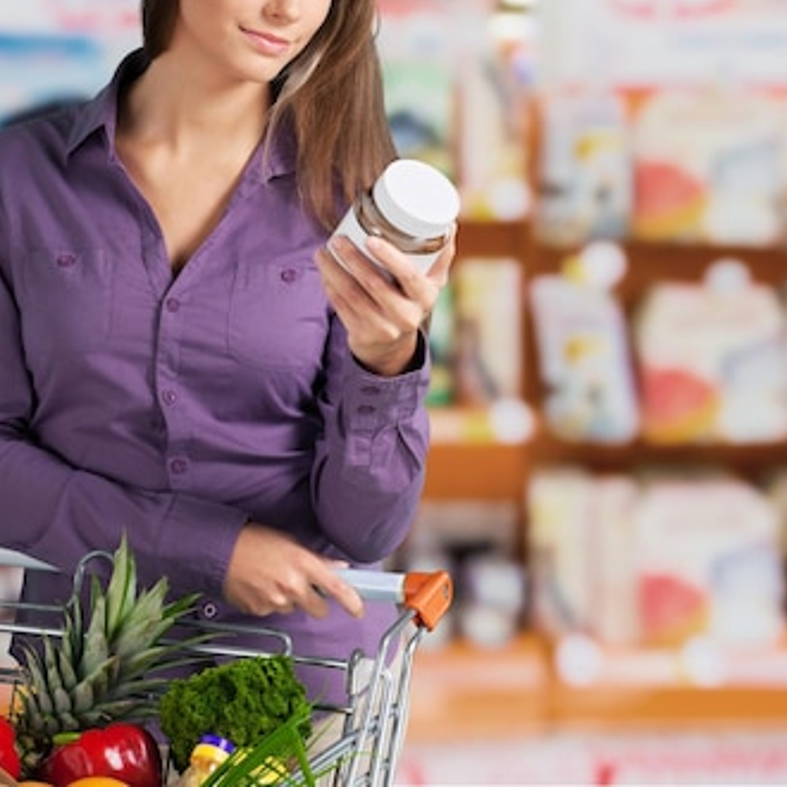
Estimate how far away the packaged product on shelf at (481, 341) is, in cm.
299.0
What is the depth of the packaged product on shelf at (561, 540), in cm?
303.1
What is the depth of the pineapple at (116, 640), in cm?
114.2
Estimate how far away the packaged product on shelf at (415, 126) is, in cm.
290.4
